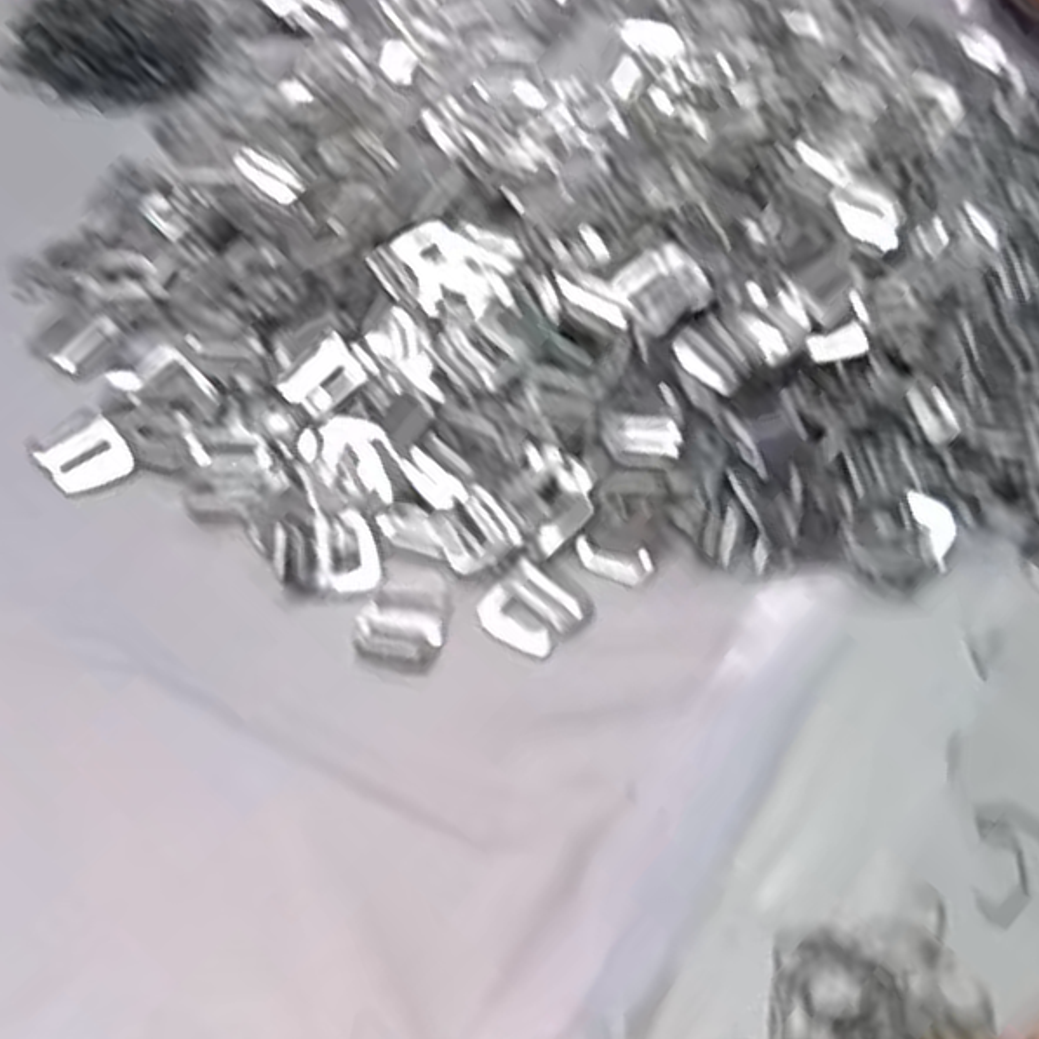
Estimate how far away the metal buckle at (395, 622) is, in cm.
56.3
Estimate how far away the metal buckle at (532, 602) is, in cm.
56.9
